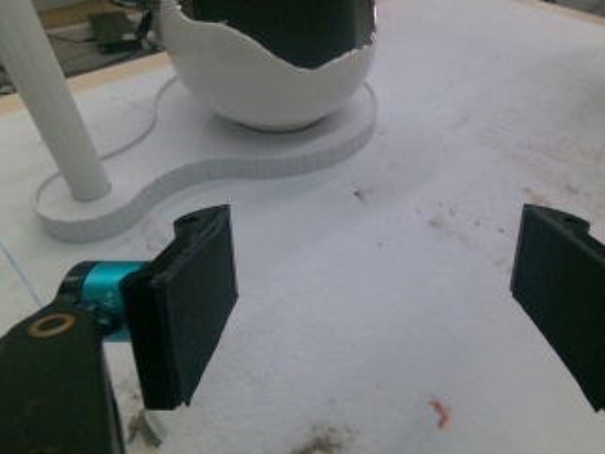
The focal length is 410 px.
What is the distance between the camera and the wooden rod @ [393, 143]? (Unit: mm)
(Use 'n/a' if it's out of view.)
n/a
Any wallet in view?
no
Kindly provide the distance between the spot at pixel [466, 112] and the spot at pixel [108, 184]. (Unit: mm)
roughly 274 mm
